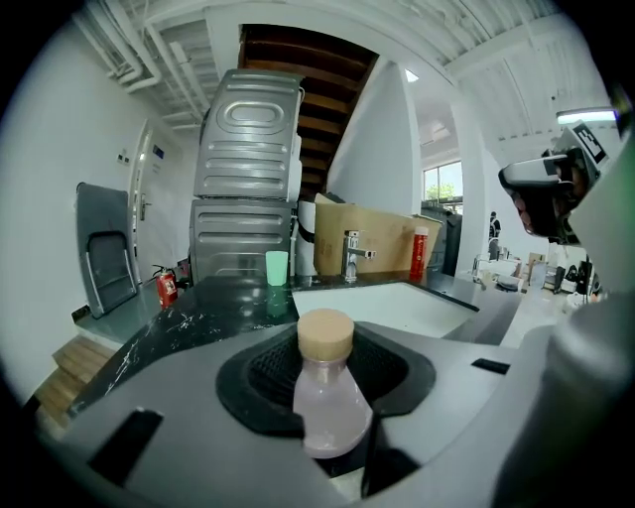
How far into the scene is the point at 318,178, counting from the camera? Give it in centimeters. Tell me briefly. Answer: The point at 318,178 lies at roughly 227.8 centimeters from the camera.
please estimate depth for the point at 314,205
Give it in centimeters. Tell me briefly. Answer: The range from the camera to the point at 314,205 is 142.6 centimeters.
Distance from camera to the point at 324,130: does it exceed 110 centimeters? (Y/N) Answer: Y
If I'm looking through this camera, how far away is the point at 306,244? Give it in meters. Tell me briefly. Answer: The range from the camera to the point at 306,244 is 1.479 meters.
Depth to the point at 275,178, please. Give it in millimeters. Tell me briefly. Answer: The range from the camera to the point at 275,178 is 688 millimeters.
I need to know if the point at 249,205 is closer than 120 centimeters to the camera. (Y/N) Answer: Y
